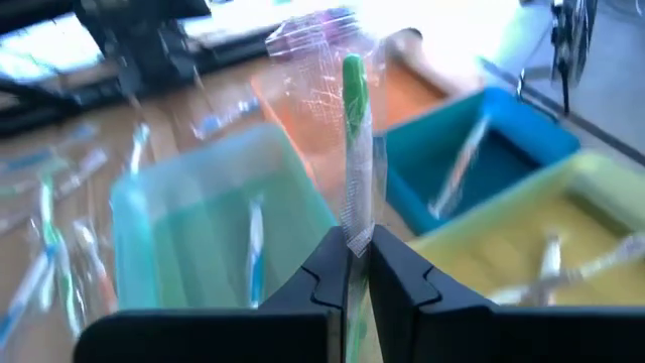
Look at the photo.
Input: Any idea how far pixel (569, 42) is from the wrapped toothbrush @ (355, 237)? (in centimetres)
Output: about 189.0 cm
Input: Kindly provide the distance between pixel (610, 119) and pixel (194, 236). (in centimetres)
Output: about 199.1 cm
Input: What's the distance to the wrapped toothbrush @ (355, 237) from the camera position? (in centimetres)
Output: about 9.2 cm
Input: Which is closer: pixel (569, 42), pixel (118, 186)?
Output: pixel (118, 186)
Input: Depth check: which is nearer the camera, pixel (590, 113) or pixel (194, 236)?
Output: pixel (194, 236)
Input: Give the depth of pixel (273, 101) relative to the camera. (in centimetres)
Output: about 46.6 cm
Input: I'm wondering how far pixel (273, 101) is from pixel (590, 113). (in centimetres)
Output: about 181.6 cm
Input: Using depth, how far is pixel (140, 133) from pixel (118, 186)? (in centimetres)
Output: about 15.8 cm
